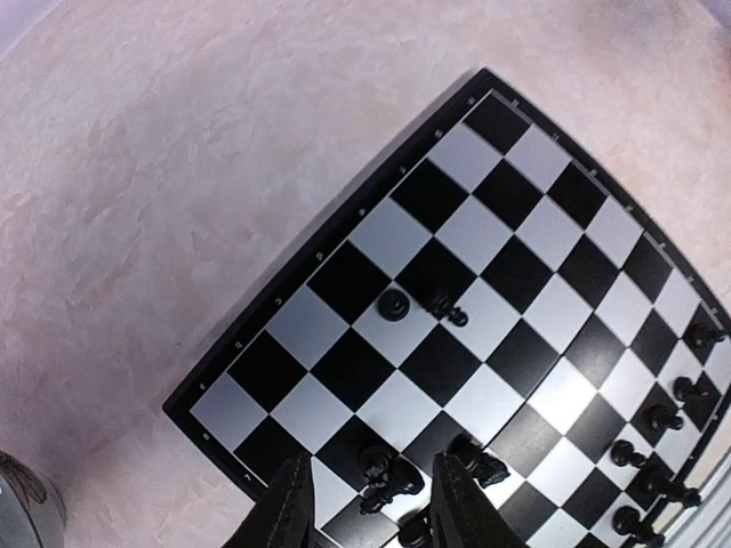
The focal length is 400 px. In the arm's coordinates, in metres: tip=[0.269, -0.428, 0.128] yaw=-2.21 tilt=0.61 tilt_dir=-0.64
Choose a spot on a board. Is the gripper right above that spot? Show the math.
Board: pixel (491, 208)
Spot straight below the gripper: (371, 407)
Gap right in the picture ≈ 0.067 m
Gap up in the picture ≈ 0.102 m
Picture right, in the arm's axes = (cos(yaw), sin(yaw)) = (cos(-2.21), sin(-2.21)) = (-0.597, -0.803)
Picture up, in the arm's axes = (-sin(yaw), cos(yaw)) = (0.803, -0.597)
Move = gap right × picture right + gap up × picture up = 0.067 × (-0.597, -0.803) + 0.102 × (0.803, -0.597) = (0.042, -0.115) m
Target = tip + move = (0.269, -0.428) + (0.042, -0.115) = (0.311, -0.543) m
Distance to move = √(0.042² + (-0.115)²) = 0.122 m
Lined up (within 0.02 m)? 0.122 ≥ 0.02, so no
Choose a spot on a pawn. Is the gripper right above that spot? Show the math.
Pawn: pixel (687, 391)
Spot straight below the gripper: (371, 407)
Gap right in the picture ≈ 0.191 m
Gap up in the picture ≈ -0.009 m (measured in the arm's xy plane; from this camera angle, the point appears above the landing spot)
Picture right, in the arm's axes = (cos(yaw), sin(yaw)) = (cos(-2.21), sin(-2.21)) = (-0.597, -0.803)
Picture up, in the arm's axes = (-sin(yaw), cos(yaw)) = (0.803, -0.597)
Move = gap right × picture right + gap up × picture up = 0.191 × (-0.597, -0.803) + (-0.009) × (0.803, -0.597) = (-0.121, -0.148) m
Target = tip + move = (0.269, -0.428) + (-0.121, -0.148) = (0.148, -0.576) m
Distance to move = √((-0.121)² + (-0.148)²) = 0.191 m
Lined up (within 0.02 m)? 0.191 ≥ 0.02, so no
